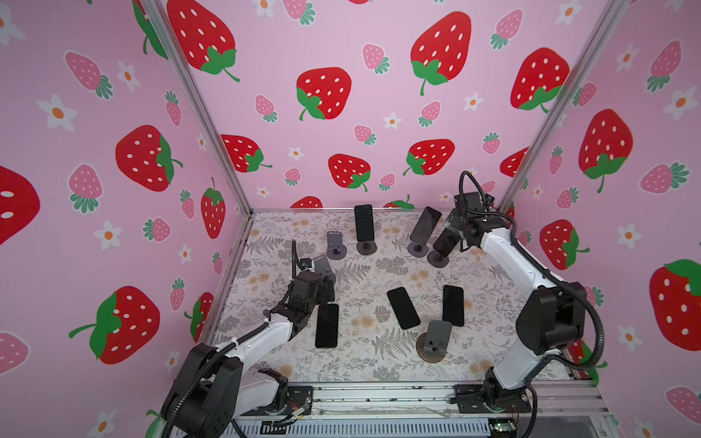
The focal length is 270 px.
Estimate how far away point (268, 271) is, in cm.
102.8
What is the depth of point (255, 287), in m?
0.988
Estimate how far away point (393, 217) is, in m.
1.216
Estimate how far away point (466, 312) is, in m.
0.924
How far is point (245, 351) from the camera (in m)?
0.477
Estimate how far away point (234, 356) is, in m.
0.457
